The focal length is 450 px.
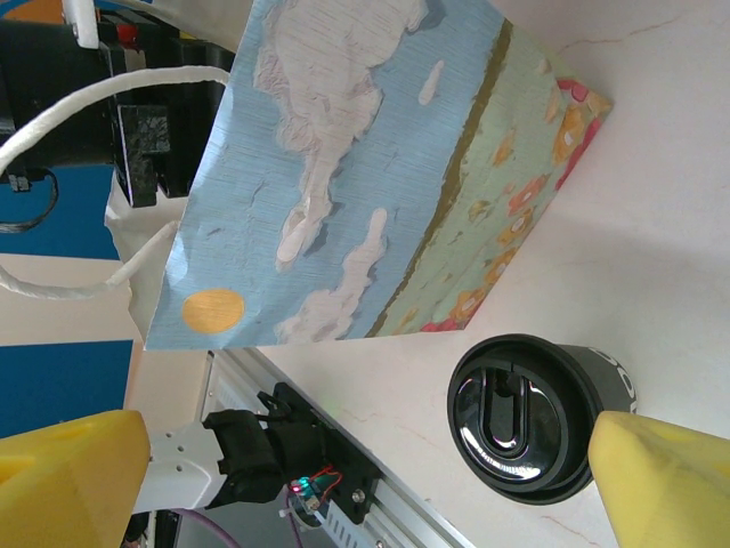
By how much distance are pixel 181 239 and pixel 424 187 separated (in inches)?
4.95

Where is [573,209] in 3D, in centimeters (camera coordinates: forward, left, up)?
(33.3, -15.7, 4.8)

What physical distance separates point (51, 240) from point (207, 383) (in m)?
0.331

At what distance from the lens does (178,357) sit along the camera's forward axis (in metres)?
0.739

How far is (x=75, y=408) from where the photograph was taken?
2.121ft

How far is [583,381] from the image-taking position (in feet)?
0.715

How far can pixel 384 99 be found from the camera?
203 mm

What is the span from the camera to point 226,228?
0.197 metres

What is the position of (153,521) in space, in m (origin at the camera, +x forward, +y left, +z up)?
(0.790, 0.373, -0.440)

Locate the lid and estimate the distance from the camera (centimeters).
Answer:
[519, 411], 22.6 centimeters

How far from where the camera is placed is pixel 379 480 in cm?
46.5

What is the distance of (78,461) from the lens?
7.4 cm

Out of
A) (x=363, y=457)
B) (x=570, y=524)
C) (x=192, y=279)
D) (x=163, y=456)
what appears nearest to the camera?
(x=192, y=279)

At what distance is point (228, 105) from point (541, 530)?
0.362 m

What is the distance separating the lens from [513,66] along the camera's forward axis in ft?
0.758

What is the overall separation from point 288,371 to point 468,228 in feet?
1.263

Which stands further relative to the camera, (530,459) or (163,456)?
(163,456)

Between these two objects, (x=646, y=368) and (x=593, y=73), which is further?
(x=593, y=73)
